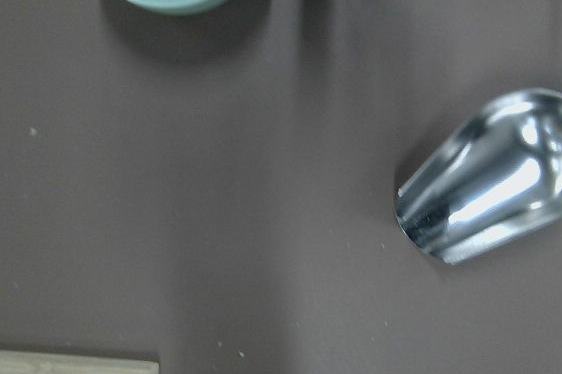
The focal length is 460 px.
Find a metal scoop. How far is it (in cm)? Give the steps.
Location: (518, 166)
Endpoints: (497, 98), (553, 220)
Size in the image = sqrt((553 - 497)^2 + (220 - 98)^2) = 134 px
True size: about 9.7 cm
Distance from the camera = focal length * true size / size in the image = 460 * 9.7 / 134 = 33.3 cm
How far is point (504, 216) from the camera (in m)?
0.342
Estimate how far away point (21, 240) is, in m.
0.374
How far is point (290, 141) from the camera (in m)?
0.367
